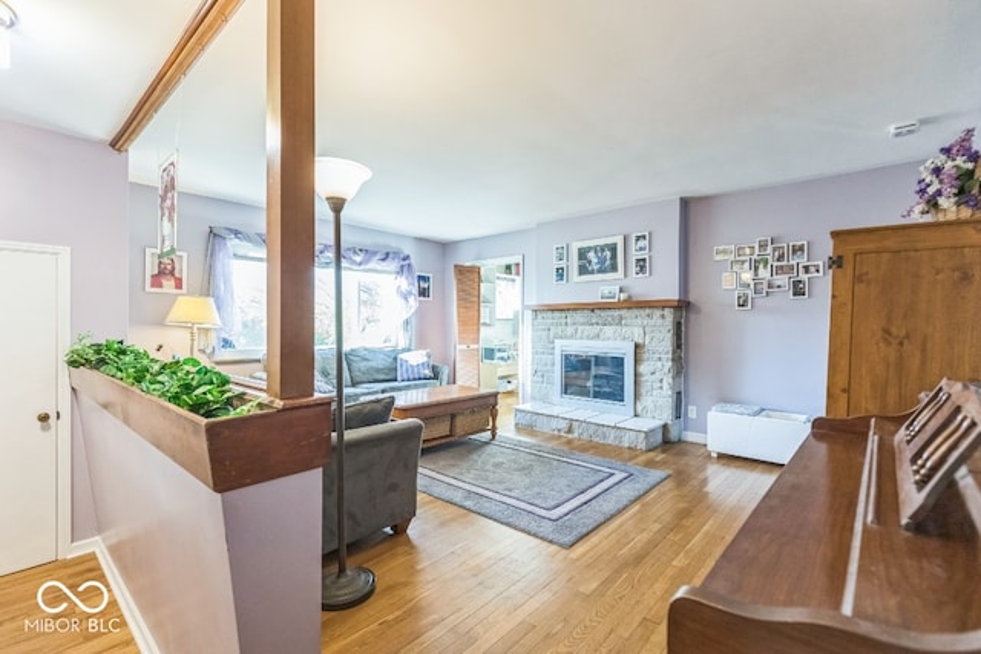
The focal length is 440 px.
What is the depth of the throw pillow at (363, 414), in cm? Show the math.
Endpoints: (331, 418), (393, 408)
Physical size ≈ 37.3 cm
Size in the image = √((393 − 331)² + (418 − 408)²) = 63 px
Depth = focal length × physical size ÷ size in the image = 440 × 37.3 ÷ 63 = 260.5 cm
